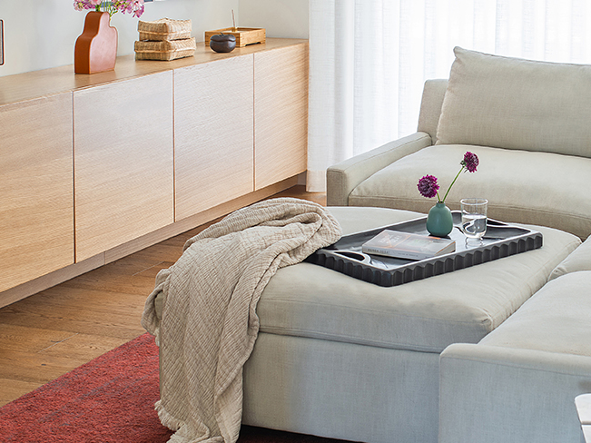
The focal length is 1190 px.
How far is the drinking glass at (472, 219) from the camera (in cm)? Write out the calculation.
Opposite edges: (471, 198), (471, 245)
True size ≈ 14.0 cm
Size in pixels = 245 - 198 = 47 px
Distance from the camera = focal length · true size / size in pixels = 1190 · 14.0 / 47 = 354.5 cm
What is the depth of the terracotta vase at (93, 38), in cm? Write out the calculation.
Opposite edges: (95, 11), (95, 73)
True size ≈ 24.8 cm
Size in pixels = 73 - 11 = 62 px
Distance from the camera = focal length · true size / size in pixels = 1190 · 24.8 / 62 = 476.0 cm
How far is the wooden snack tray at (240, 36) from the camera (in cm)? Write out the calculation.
Opposite edges: (204, 35), (265, 37)
True size ≈ 30.0 cm
Size in pixels = √((265 - 204)² + (37 - 35)²) = 61 px
Distance from the camera = focal length · true size / size in pixels = 1190 · 30.0 / 61 = 585.2 cm
